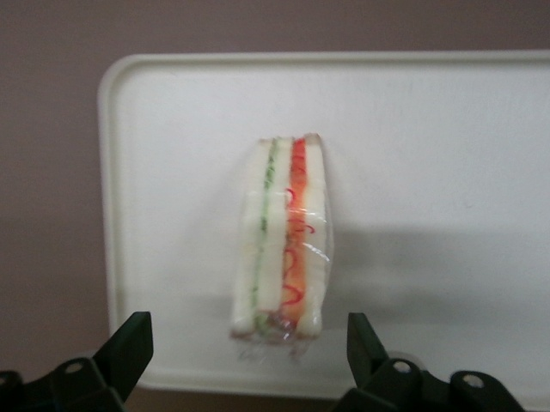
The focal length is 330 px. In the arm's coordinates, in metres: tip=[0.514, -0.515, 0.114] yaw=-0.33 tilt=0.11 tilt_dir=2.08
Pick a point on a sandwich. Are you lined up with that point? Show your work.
Sandwich: pixel (284, 240)
Spot straight below the gripper: (253, 313)
Error right in the picture ≈ 0.014 m
Error up in the picture ≈ 0.032 m
Picture right, in the arm's axes = (cos(yaw), sin(yaw)) = (cos(-0.33), sin(-0.33)) = (0.946, -0.324)
Picture up, in the arm's axes = (-sin(yaw), cos(yaw)) = (0.324, 0.946)
Move = error right · picture right + error up · picture up = 0.014 · (0.946, -0.324) + 0.032 · (0.324, 0.946) = (0.024, 0.026) m
New position = tip + move = (0.514, -0.515) + (0.024, 0.026) = (0.538, -0.489) m
Distance to move = √(0.024² + 0.026²) = 0.035 m
Lined up (within 0.02 m)? 0.035 ≥ 0.02, so no
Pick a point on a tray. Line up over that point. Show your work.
Tray: pixel (430, 154)
Spot straight below the gripper: (253, 313)
Error right in the picture ≈ 0.121 m
Error up in the picture ≈ 0.085 m
Picture right, in the arm's axes = (cos(yaw), sin(yaw)) = (cos(-0.33), sin(-0.33)) = (0.946, -0.324)
Picture up, in the arm's axes = (-sin(yaw), cos(yaw)) = (0.324, 0.946)
Move = error right · picture right + error up · picture up = 0.121 · (0.946, -0.324) + 0.085 · (0.324, 0.946) = (0.142, 0.041) m
New position = tip + move = (0.514, -0.515) + (0.142, 0.041) = (0.656, -0.474) m
Distance to move = √(0.142² + 0.041²) = 0.148 m
Lined up before the move (within 0.02 m)? 0.148 ≥ 0.02, so no
